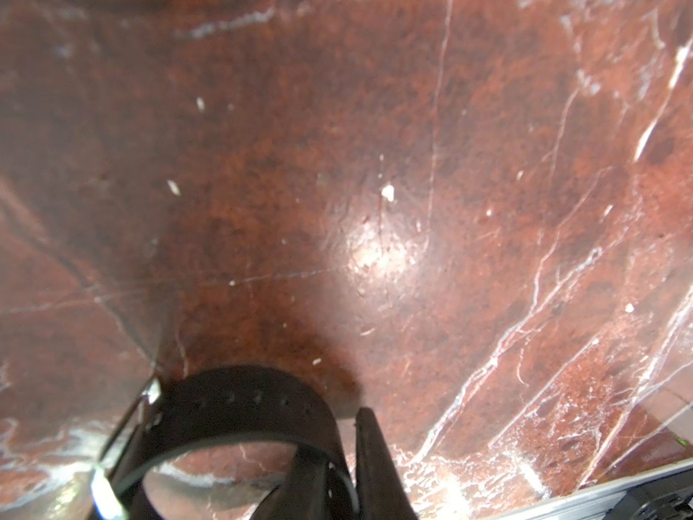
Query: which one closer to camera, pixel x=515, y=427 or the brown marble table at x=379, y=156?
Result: brown marble table at x=379, y=156
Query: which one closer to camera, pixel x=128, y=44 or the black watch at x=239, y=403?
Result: pixel x=128, y=44
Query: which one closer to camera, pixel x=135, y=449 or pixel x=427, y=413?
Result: pixel x=135, y=449
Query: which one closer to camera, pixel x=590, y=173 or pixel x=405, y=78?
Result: pixel x=405, y=78
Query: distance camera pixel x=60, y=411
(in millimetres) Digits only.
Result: 70
